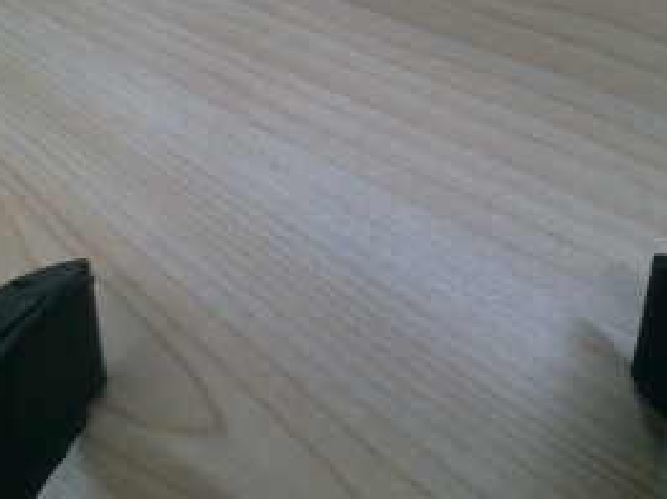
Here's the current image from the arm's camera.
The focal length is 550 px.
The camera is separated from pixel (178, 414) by 0.094 m.
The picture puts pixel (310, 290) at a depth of 0.105 m.
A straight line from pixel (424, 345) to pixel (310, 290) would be 0.023 m long.
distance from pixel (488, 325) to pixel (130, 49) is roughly 0.102 m
